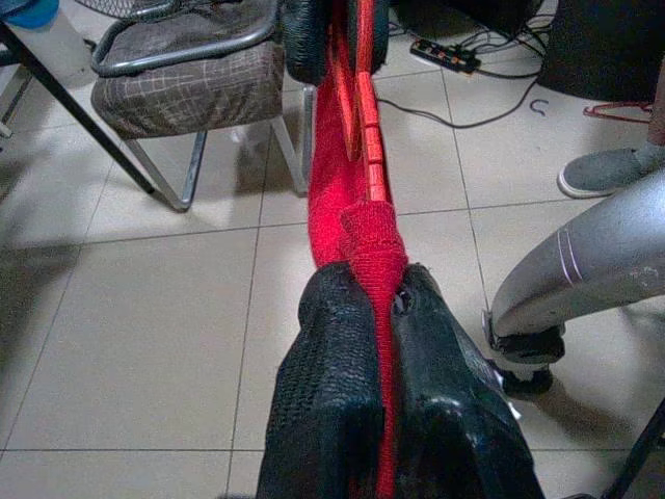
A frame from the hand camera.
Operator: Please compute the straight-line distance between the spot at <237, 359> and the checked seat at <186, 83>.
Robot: ~24.1 inches
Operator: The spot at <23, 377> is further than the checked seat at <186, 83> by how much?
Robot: Looks like 6.3 inches.
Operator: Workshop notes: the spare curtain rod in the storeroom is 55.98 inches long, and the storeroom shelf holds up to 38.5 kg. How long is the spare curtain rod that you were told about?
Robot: 55.98 inches
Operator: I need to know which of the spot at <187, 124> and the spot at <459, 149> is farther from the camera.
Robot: It would be the spot at <459, 149>.
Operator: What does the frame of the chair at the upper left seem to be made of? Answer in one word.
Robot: Metal
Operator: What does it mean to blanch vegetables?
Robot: Boil them briefly, then cool in ice water
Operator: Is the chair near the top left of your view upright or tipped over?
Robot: Upright
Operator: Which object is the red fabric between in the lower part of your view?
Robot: The red fabric is between your two black gripper fingers.
